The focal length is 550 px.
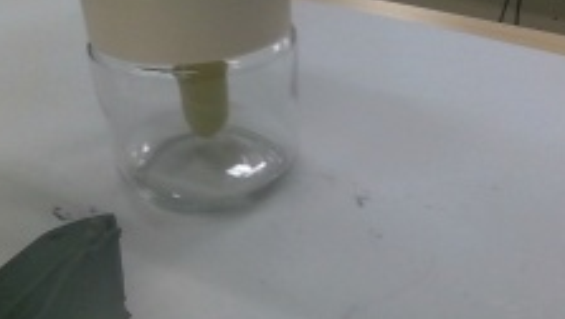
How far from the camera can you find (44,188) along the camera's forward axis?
0.256 m

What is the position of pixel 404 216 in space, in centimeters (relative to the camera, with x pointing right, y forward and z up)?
(5.2, 23.2, -2.5)

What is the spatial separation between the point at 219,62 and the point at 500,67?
0.229m

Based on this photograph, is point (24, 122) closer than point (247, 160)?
No

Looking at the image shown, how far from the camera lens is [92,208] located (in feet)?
0.797

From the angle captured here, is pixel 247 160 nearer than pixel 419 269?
No

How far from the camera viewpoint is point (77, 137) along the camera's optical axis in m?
0.295

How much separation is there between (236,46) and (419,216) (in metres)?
0.104

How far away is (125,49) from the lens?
198mm

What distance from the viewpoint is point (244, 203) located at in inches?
9.55

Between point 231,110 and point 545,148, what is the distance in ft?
0.543

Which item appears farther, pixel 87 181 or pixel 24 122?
pixel 24 122

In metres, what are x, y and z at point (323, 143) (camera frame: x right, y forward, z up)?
(0.021, 0.284, 0.008)

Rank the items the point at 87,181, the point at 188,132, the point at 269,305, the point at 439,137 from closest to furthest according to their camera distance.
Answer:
the point at 269,305 → the point at 188,132 → the point at 87,181 → the point at 439,137

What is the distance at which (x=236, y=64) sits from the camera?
0.203 m

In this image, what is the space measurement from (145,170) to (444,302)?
0.129m

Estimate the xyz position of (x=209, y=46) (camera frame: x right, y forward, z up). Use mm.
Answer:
(-25, 194, 38)

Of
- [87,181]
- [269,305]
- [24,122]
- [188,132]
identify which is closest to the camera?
[269,305]

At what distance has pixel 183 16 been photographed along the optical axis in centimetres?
18.8

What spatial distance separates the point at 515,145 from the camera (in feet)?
0.911

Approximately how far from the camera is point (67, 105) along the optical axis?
0.327 metres

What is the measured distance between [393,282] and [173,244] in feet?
0.291

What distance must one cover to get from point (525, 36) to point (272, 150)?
32.4 cm
